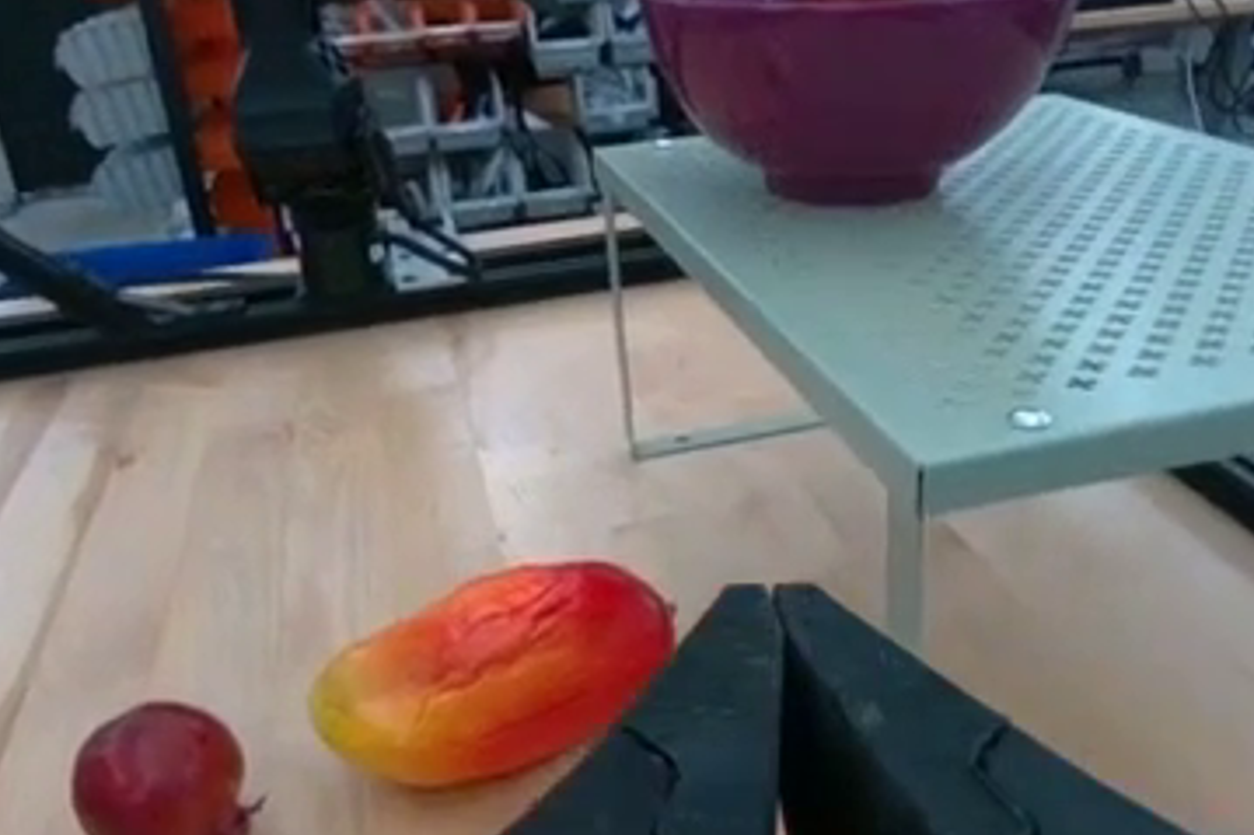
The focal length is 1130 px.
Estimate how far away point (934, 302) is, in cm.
31.2
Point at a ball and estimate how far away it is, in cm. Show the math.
Location: (162, 780)
Opposite edges: (71, 782), (242, 782)
Span in the image = 242 − 71 = 171 px
Real span ≈ 4.9 cm
Depth = focal length × real span / span in the image = 1130 × 4.9 / 171 = 32.4 cm
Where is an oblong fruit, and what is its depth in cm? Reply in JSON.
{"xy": [494, 672], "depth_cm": 35.6}
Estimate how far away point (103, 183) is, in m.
2.895
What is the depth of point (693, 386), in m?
0.648
